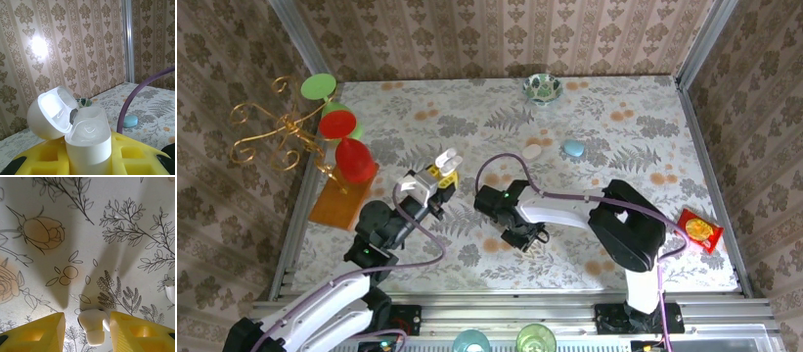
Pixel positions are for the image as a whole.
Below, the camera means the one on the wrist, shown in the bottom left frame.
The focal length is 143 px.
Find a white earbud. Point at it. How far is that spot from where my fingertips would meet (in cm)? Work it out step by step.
Where the fingertips would meet: pixel (87, 318), depth ≈ 9.3 cm
White earbud: pixel (92, 325), depth ≈ 9.2 cm
Forward = object depth - fingertip depth = 9.2 - 9.3 = -0.1 cm
Right of the fingertips ≈ 0.3 cm
Down from the fingertips ≈ 0.4 cm
Distance = √(forward² + right² + down²) = √((-0.1)² + 0.3² + 0.4²) = 0.5 cm
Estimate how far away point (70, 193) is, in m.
0.062
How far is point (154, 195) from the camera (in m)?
0.071
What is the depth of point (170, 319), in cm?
12.7
